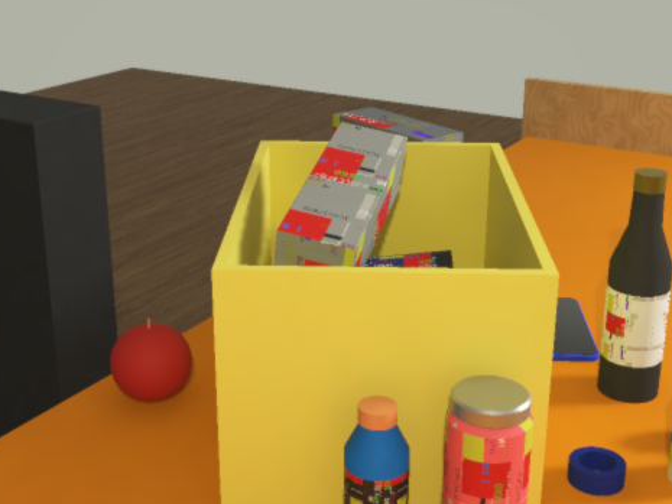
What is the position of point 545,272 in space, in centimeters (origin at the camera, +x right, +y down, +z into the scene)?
(15.7, 1.5, 78.2)

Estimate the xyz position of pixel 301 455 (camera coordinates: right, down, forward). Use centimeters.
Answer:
(-2.8, 16.4, 83.9)

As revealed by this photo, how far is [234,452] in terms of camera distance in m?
0.840

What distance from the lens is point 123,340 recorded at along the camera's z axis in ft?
3.344

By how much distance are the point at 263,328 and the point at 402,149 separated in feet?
0.945

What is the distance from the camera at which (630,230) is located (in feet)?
3.291

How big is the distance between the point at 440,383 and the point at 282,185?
402 mm

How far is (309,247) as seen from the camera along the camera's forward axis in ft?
2.866

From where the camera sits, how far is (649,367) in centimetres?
103.2

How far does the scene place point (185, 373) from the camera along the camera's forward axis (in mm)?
1026

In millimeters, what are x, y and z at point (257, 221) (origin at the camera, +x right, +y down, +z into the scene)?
(-77, -30, 1022)

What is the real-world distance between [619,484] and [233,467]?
330 mm

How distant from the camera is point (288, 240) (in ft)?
2.872

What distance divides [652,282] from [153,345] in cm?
48.2

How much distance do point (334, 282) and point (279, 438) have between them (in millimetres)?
143

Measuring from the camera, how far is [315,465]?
84.2 cm

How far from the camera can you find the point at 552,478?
0.918m
